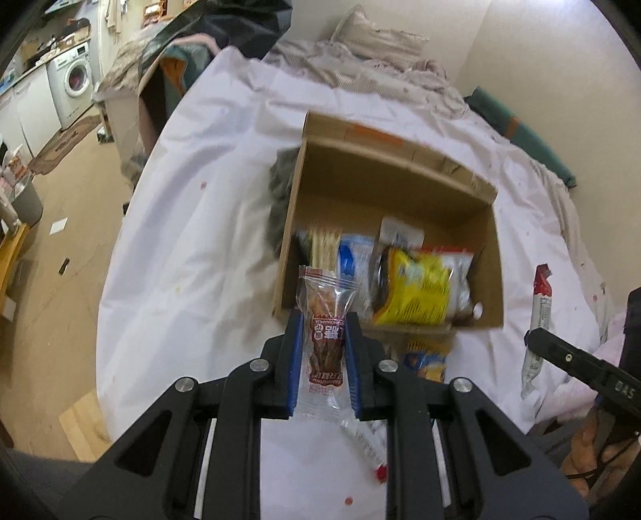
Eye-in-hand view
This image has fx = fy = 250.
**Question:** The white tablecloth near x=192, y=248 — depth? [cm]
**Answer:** Its depth is about 29.0cm.

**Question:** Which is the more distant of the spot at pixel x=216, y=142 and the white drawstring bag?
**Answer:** No white drawstring bag in view, so I can't say.

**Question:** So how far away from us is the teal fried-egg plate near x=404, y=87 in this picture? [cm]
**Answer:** I don't see any teal fried-egg plate in this image.

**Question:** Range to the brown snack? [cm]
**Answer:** It's 11.1cm away.

